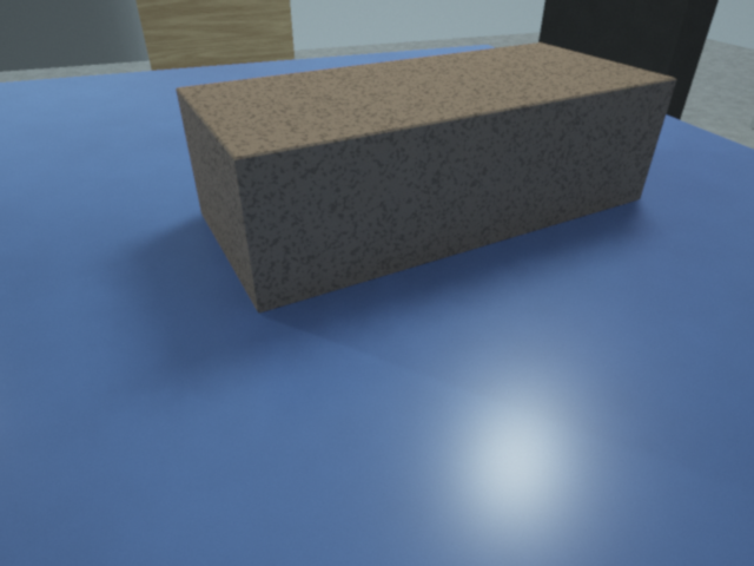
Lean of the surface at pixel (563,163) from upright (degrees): 0
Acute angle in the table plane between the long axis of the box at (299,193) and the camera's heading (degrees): 62
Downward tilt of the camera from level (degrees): 35
